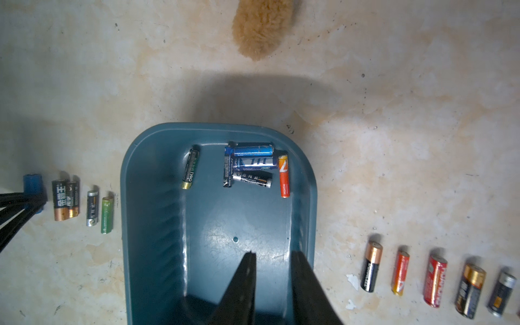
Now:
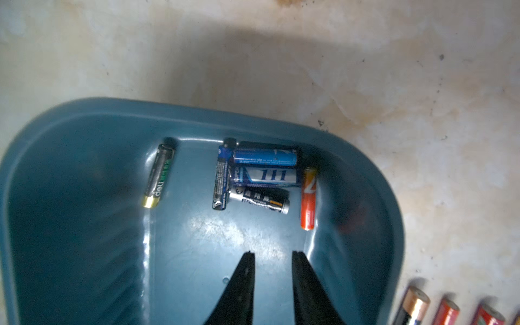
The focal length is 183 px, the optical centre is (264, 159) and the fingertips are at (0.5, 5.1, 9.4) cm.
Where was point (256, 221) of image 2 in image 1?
[251, 193]
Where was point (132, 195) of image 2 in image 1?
[175, 181]
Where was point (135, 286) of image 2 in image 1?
[177, 244]
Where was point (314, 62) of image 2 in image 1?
[280, 89]
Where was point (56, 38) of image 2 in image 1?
[133, 94]
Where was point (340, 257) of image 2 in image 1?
[305, 213]
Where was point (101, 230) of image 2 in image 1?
[159, 200]
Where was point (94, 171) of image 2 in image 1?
[155, 165]
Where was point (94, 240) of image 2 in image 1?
[156, 205]
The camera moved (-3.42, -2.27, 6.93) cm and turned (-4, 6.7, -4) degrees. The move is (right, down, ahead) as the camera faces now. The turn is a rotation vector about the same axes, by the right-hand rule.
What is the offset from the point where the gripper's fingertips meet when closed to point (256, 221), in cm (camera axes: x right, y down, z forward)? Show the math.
In image 1: (251, 193)
Lens distortion: small
Corrected for the turn = (251, 193) rotated by (4, -6.7, 4) degrees = (228, 179)
Parallax in y = 179 − 221 = -42 px
Pixels from centre = 179 − 159 = 20 px
Depth = (focal length × move down − pixels from centre × move ahead) ÷ parallax = (183 × (-2.27) − 20 × 6.93) ÷ (-42) = (-415.41 − 138.6) ÷ (-42) = -554.01 ÷ (-42) = 13.2 cm
Right of the camera ≈ -0.6 cm
Down from the camera ≈ 4.1 cm
From the fingertips = (right, down, depth) − fingertips = (-0.6, 4.1, 13.2) − (0.5, 5.1, 9.4) = (-1.1, -1.0, 3.8) cm
Is that point where the fingertips would close? no
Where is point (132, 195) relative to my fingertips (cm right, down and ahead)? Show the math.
In image 1: (175, 181)
Lens distortion: small
Corrected for the turn = (175, 181) rotated by (4, -6.7, 4) degrees = (146, 162)
Parallax in y = 162 − 195 = -33 px
Pixels from centre = 162 − 159 = 3 px
Depth = (focal length × move down − pixels from centre × move ahead) ÷ parallax = (183 × (-2.27) − 3 × 6.93) ÷ (-33) = (-415.41 − 20.79) ÷ (-33) = -436.2 ÷ (-33) = 13.2 cm
Right of the camera ≈ -9.6 cm
Down from the camera ≈ 2.4 cm
From the fingertips = (right, down, depth) − fingertips = (-9.6, 2.4, 13.2) − (0.5, 5.1, 9.4) = (-10.1, -2.7, 3.8) cm
Is that point where the fingertips would close? no
